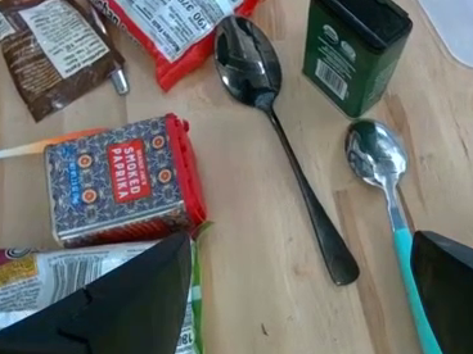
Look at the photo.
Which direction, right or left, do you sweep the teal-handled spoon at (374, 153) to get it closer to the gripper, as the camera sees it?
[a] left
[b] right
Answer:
[a] left
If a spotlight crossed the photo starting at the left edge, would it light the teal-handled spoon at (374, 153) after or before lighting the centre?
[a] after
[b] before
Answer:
[a] after
